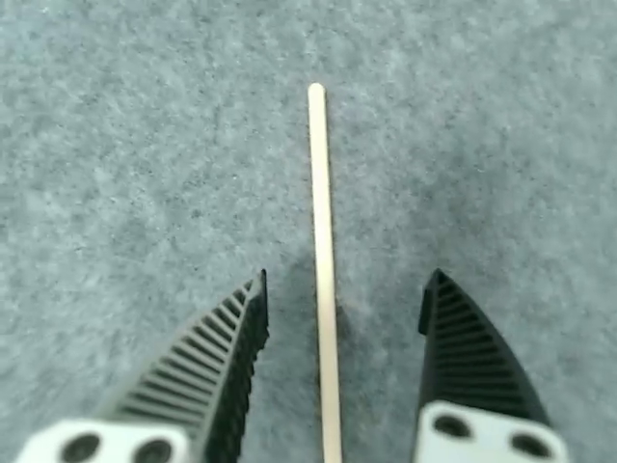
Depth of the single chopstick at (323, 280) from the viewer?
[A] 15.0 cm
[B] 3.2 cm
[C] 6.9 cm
[A] 15.0 cm

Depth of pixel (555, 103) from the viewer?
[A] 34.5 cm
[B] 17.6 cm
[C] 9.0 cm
[B] 17.6 cm

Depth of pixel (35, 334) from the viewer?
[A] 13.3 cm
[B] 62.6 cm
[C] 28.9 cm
[A] 13.3 cm

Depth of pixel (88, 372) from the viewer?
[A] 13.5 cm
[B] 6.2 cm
[A] 13.5 cm

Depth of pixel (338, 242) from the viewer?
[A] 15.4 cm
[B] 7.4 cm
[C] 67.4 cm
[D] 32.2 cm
[A] 15.4 cm

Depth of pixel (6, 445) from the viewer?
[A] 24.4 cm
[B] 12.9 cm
[B] 12.9 cm

